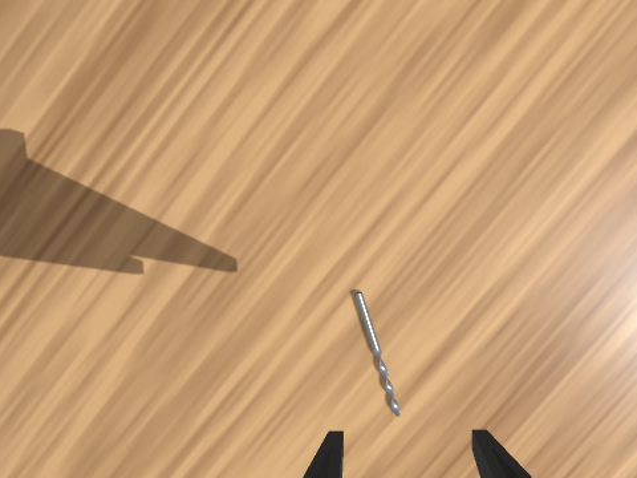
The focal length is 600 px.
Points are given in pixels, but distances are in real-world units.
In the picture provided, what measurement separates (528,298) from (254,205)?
0.109 m

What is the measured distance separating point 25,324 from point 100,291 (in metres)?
0.031

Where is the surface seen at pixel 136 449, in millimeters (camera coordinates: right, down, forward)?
(-70, 81, 236)

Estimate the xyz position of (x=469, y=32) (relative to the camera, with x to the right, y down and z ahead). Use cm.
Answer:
(5.4, -7.4, 20.9)

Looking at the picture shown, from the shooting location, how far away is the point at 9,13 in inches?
8.47

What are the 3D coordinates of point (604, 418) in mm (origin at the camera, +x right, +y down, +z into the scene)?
(112, 71, 226)

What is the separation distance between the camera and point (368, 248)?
221mm

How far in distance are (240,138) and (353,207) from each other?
0.048 meters

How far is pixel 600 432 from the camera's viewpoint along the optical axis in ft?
0.745

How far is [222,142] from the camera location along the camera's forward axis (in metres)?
0.218

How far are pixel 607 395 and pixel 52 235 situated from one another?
219mm

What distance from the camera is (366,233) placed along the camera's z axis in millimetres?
220

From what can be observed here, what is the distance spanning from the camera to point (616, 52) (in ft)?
0.680

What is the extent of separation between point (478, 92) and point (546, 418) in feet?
0.421

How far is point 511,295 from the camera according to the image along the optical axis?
221mm

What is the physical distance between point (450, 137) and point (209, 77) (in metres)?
0.089

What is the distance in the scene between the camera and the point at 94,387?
233 millimetres

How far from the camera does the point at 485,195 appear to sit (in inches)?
8.52
